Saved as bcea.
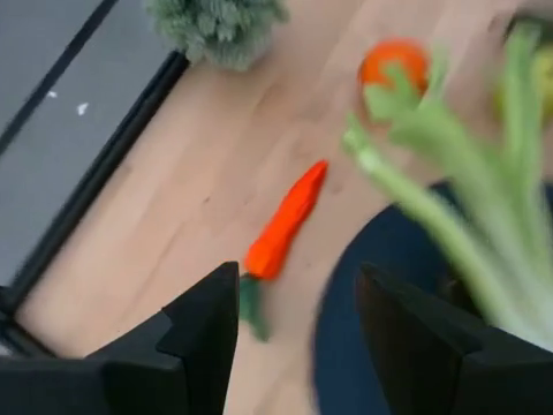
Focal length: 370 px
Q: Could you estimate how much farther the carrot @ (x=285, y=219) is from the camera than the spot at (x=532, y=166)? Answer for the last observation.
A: ~13.9 cm.
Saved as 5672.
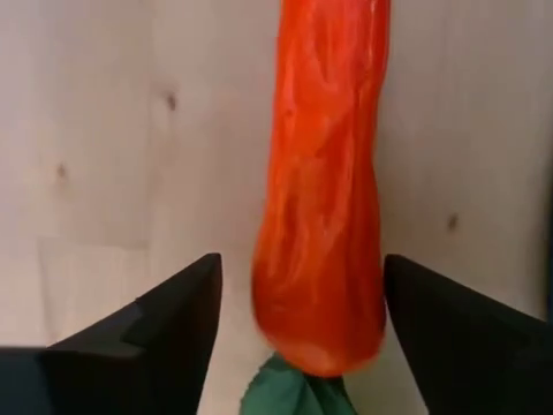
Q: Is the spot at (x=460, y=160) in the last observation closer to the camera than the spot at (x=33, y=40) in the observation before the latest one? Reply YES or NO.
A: YES.
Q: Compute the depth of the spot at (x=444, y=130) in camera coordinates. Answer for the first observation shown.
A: ~21.7 cm.
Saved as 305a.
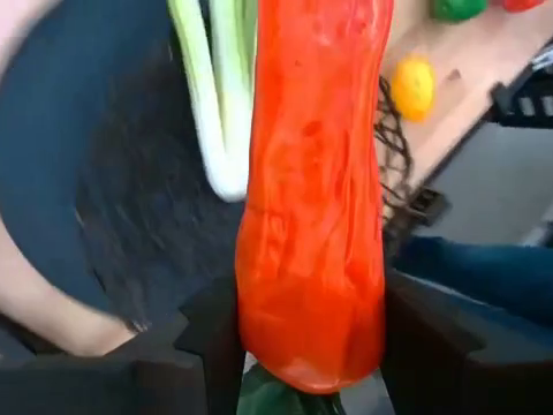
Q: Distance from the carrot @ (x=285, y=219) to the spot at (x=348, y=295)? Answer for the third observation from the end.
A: ~10.2 cm.
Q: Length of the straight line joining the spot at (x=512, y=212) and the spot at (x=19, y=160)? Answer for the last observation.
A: ~230.6 cm.
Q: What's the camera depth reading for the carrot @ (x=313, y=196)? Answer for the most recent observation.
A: ~8.1 cm.
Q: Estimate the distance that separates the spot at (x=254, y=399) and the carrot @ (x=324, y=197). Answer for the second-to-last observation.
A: ~6.0 cm.
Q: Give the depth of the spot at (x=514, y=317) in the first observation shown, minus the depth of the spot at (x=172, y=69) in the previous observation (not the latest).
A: 14.3 cm.
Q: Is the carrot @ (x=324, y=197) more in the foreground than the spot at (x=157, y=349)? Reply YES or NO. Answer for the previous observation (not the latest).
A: NO.
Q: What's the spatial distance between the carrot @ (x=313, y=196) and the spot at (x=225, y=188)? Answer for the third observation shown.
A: ~29.8 cm.
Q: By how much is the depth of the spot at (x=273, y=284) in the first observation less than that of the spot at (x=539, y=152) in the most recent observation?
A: 162.5 cm.
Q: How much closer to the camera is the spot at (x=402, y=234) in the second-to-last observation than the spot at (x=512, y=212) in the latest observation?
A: 193.7 cm.
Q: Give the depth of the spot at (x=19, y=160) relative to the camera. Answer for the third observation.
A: ~32.1 cm.
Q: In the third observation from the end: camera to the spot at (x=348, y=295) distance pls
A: ~38.5 cm.
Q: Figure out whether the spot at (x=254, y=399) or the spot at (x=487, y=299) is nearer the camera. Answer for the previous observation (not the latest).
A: The spot at (x=487, y=299).
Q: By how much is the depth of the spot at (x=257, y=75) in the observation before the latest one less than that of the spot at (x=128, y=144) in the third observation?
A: 23.0 cm.
